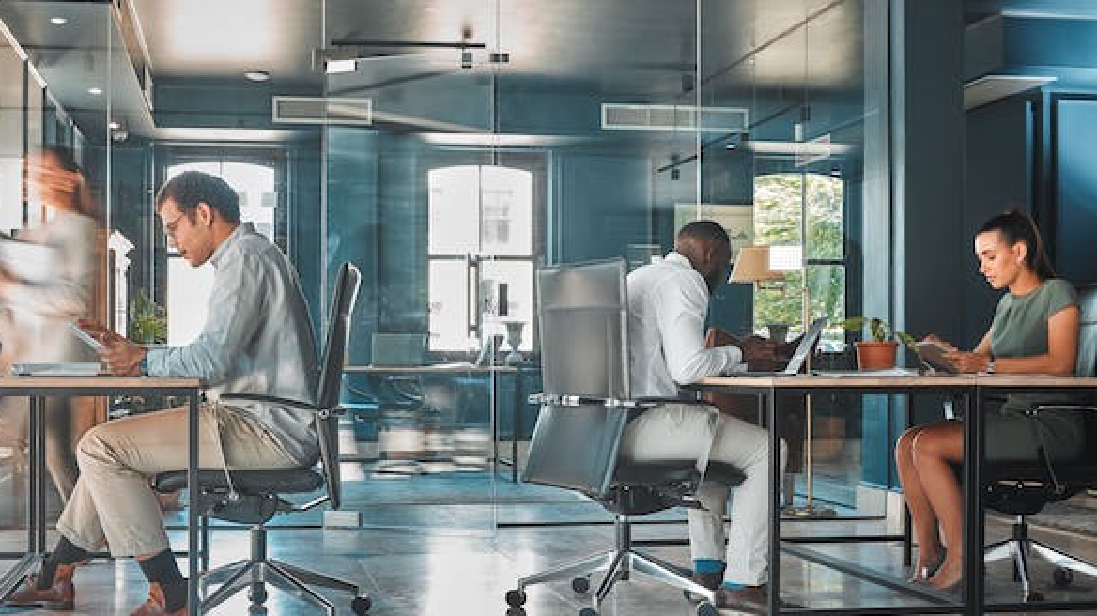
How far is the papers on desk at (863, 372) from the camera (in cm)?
373.8
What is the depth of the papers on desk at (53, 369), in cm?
330.1
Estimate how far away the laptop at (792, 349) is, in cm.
405.1
